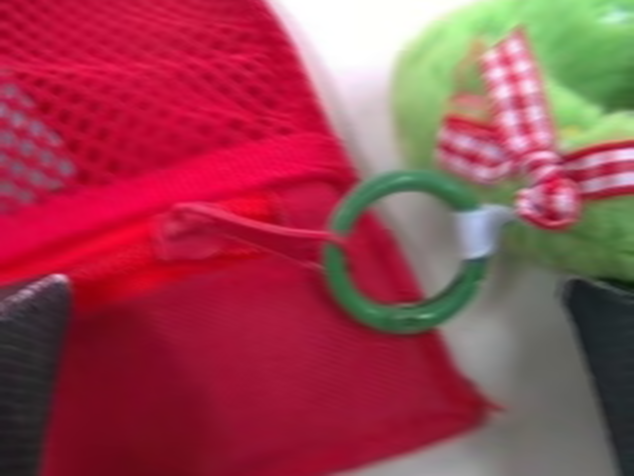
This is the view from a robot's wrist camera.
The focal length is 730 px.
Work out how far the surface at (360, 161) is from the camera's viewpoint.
12.3 cm.
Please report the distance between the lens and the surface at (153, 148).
11.4 cm.
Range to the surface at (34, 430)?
8.2 cm.
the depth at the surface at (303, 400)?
10.0 cm.
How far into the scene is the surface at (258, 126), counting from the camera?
11.8 cm.
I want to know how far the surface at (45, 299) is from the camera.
9.0 cm.
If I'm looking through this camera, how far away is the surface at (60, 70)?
12.1 cm.
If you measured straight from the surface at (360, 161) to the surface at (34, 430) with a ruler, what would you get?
6.8 cm.
